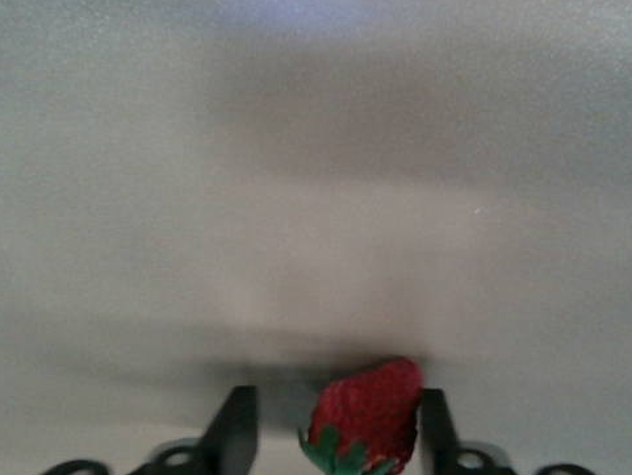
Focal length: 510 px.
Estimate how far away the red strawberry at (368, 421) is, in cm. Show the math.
Physical size: about 3.0 cm
Opposite edges: (321, 395), (413, 446)
Size in the image = sqrt((413 - 321)^2 + (446 - 395)^2) = 105 px
Distance from the camera = focal length * physical size / size in the image = 510 * 3.0 / 105 = 14.6 cm
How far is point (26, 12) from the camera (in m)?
0.120
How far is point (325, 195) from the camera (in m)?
0.138
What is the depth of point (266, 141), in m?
0.133
